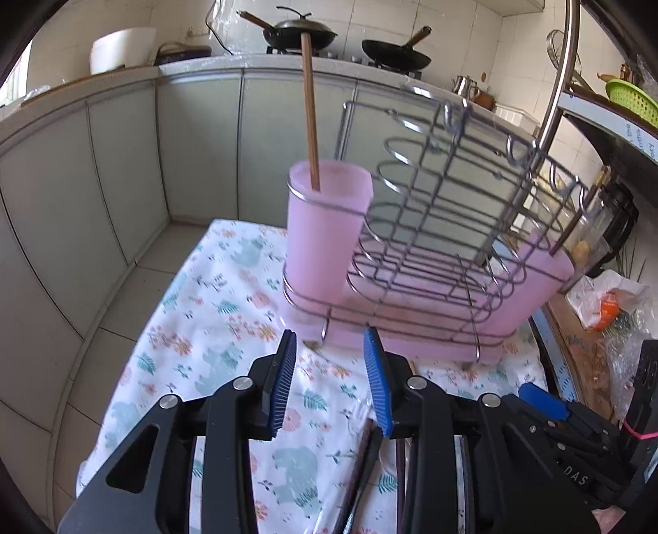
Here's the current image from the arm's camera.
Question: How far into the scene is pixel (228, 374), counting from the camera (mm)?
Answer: roughly 214 millimetres

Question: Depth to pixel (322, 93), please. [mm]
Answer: roughly 692 millimetres

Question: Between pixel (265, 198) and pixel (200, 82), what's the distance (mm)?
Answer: roughly 557 millimetres

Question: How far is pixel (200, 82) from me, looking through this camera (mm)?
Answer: roughly 627 millimetres

